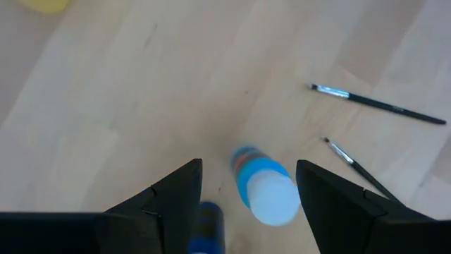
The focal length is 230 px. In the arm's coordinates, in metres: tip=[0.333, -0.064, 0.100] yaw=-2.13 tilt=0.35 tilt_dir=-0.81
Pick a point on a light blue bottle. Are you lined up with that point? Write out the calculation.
Light blue bottle: at (264, 190)
Going straight down, the gripper lands at: (228, 148)
Offset right in the image: about 0.010 m
Offset up in the image: about -0.013 m
Image right, in the arm's axes = (cos(yaw), sin(yaw)) = (cos(-2.13), sin(-2.13)) = (-0.531, -0.848)
Image up, in the arm's axes = (-sin(yaw), cos(yaw)) = (0.848, -0.531)
Move = offset right * image right + offset up * image up = 0.010 * (-0.531, -0.848) + (-0.013) * (0.848, -0.531) = (-0.016, -0.002) m
New position = tip + move = (0.333, -0.064) + (-0.016, -0.002) = (0.317, -0.066) m
Length of the move = sqrt((-0.016)^2 + (-0.002)^2) = 0.016 m
Lined up (within 0.02 m)? 0.016 < 0.02, so yes
